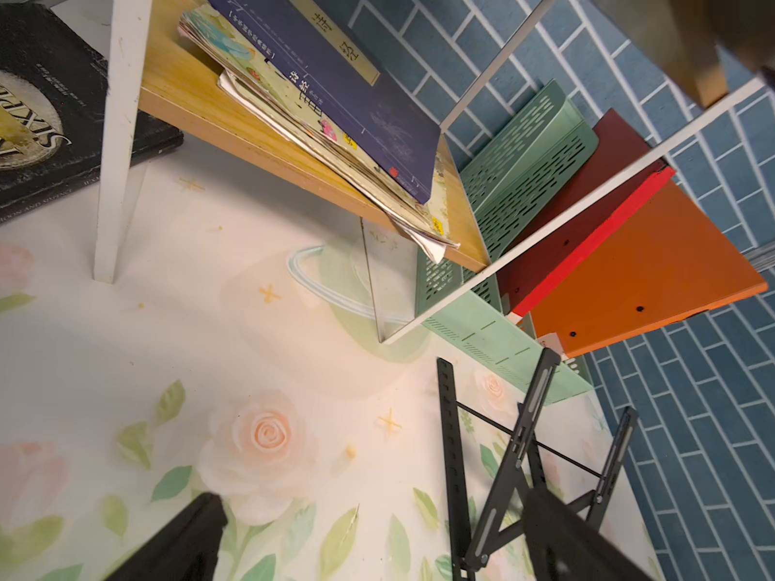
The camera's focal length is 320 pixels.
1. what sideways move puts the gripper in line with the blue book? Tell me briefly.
For the blue book: 4.5 cm left.
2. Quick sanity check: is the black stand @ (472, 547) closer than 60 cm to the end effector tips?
Yes.
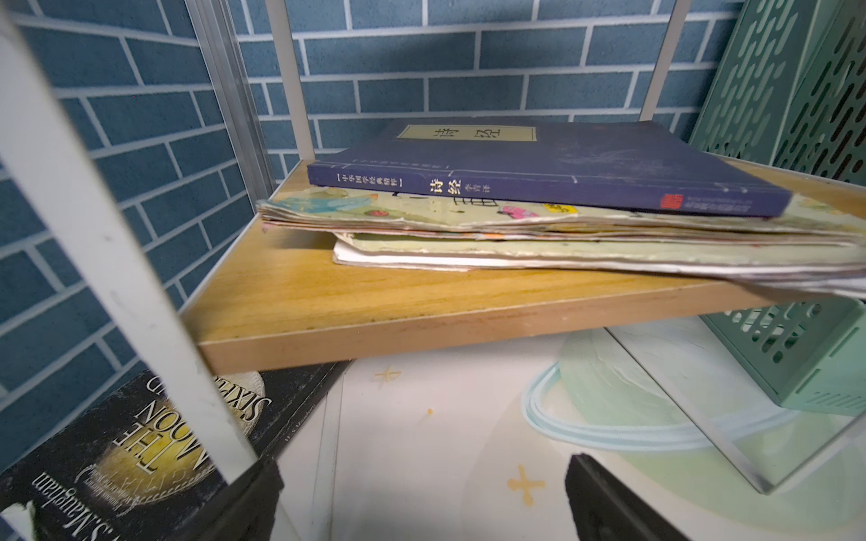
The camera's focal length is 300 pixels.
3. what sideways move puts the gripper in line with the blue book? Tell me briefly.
For the blue book: 8.6 cm right.
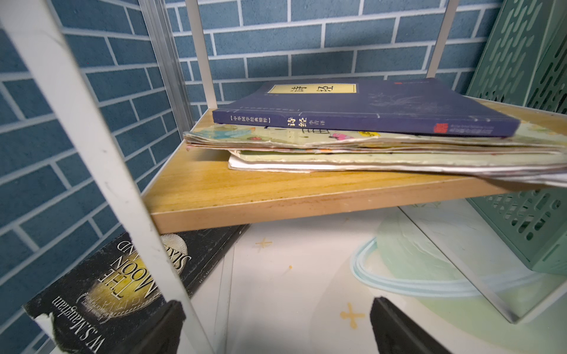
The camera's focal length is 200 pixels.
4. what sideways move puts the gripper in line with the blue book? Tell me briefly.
For the blue book: 9.5 cm right.
